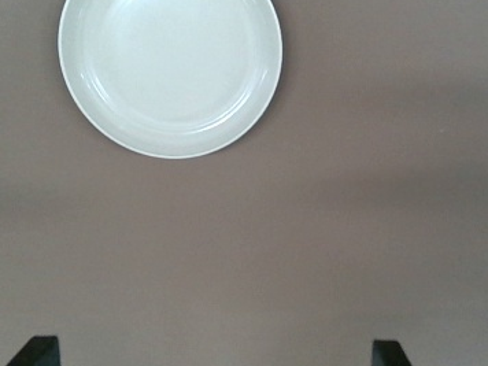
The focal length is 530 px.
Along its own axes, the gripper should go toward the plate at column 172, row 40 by six centimetres left and thirteen centimetres up.
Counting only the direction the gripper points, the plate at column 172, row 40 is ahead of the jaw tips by thirty-four centimetres.
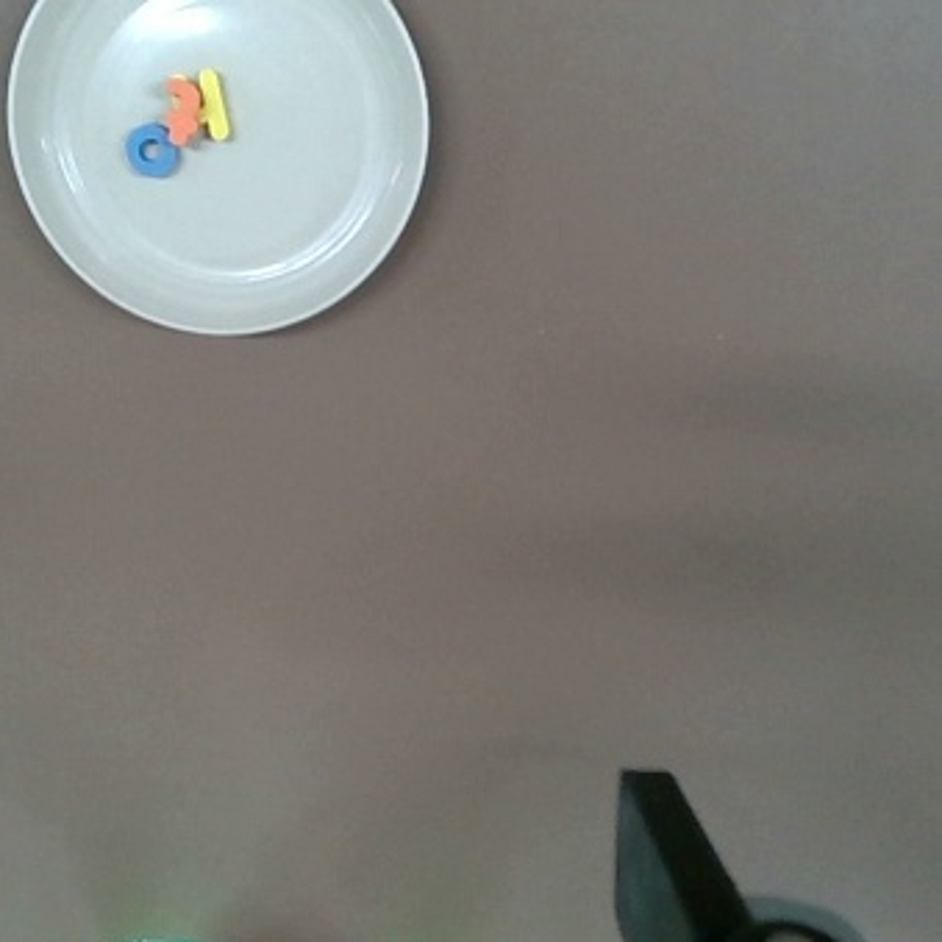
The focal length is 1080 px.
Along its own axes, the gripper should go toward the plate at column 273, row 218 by four centimetres left and eleven centimetres up.
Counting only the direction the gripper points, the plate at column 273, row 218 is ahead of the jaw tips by thirty-nine centimetres.
